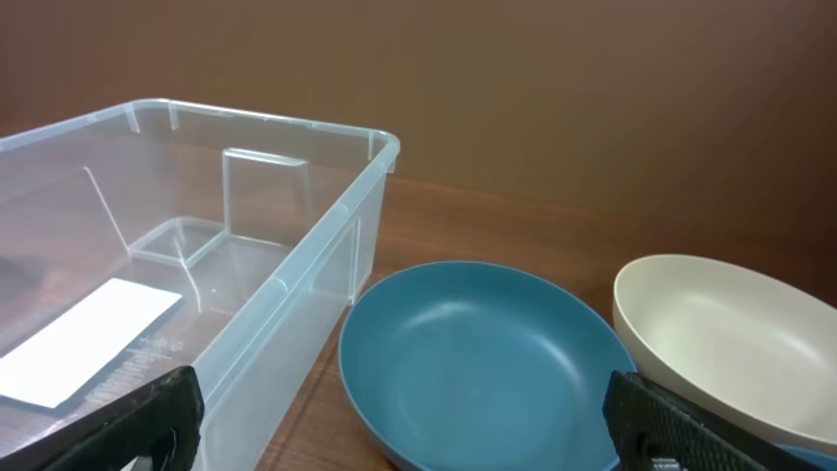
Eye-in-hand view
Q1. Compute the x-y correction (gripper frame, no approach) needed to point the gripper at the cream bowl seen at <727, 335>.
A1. You'd move 0.280 m to the right and 0.169 m down.

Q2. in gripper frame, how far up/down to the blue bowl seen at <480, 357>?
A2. The TCP, moving up or down in the gripper's frame to center on the blue bowl seen at <480, 357>, needs to go 0.159 m down.

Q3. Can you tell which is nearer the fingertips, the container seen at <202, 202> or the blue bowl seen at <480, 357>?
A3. Closest is the blue bowl.

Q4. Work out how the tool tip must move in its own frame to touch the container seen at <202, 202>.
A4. In the gripper's frame, the offset from the fingertips to the container seen at <202, 202> is 0.229 m to the left, 0.085 m down and 0.350 m forward.

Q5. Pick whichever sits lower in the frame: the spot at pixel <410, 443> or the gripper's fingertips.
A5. The spot at pixel <410, 443> is lower in the frame.

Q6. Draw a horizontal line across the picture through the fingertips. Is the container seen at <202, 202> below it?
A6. No.

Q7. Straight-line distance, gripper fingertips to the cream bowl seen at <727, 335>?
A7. 0.404 m, roughly.

